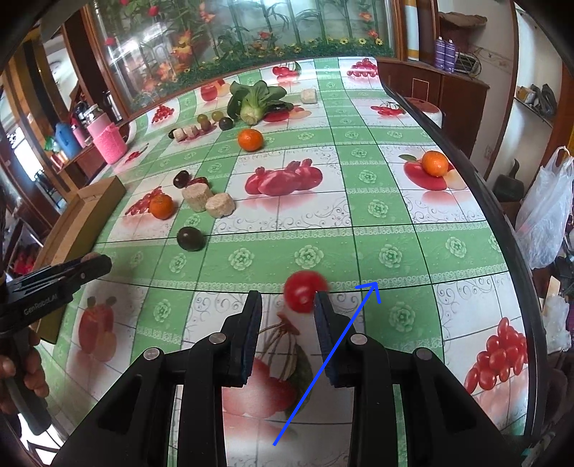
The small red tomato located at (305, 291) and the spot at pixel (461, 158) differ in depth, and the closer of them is the small red tomato located at (305, 291).
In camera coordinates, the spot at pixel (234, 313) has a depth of 0.157m.
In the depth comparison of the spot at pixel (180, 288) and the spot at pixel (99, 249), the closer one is the spot at pixel (180, 288).
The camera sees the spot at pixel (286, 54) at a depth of 0.901m.
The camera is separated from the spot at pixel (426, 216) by 0.178m.
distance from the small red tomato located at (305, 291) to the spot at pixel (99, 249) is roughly 0.304m
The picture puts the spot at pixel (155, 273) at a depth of 0.195m.
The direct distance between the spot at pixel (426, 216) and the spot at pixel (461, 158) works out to 0.141m.
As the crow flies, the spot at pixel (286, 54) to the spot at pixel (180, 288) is 1.287m.
